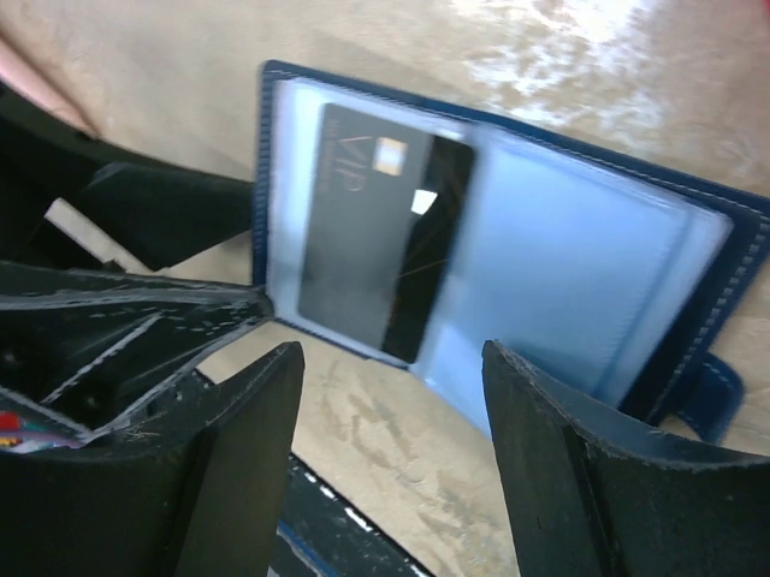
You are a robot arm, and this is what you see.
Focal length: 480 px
Q: Would the dark credit card be close enough for the gripper if its fingertips can move just 140 mm?
(A) No
(B) Yes
A: B
Q: What should the robot do to move the dark credit card at column 391, row 180 to where the grey credit card marked VIP at column 369, row 162 is? Give the distances along the camera's left/right, up/down and forward/back.
A: 7 mm left / 6 mm up / 0 mm forward
